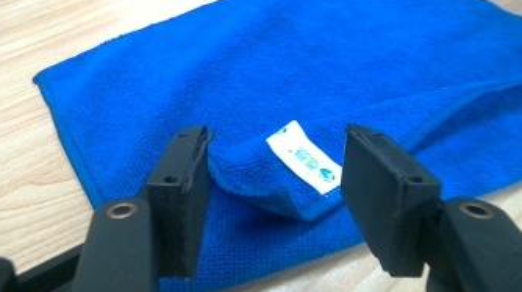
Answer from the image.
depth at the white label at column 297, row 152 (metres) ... 0.169
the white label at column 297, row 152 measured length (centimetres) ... 4.0
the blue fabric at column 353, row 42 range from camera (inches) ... 8.7
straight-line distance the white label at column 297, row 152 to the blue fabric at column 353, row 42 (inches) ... 3.9
